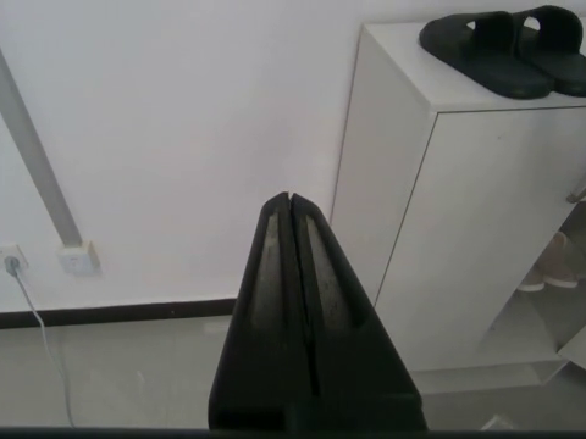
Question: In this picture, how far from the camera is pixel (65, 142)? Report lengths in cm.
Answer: approx. 53.4 centimeters

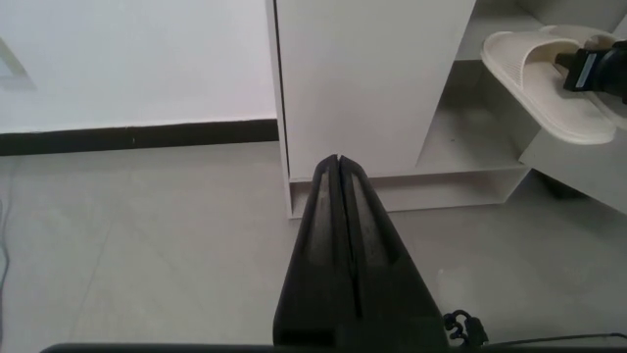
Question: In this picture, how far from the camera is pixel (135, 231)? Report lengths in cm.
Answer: approx. 55.0 centimeters

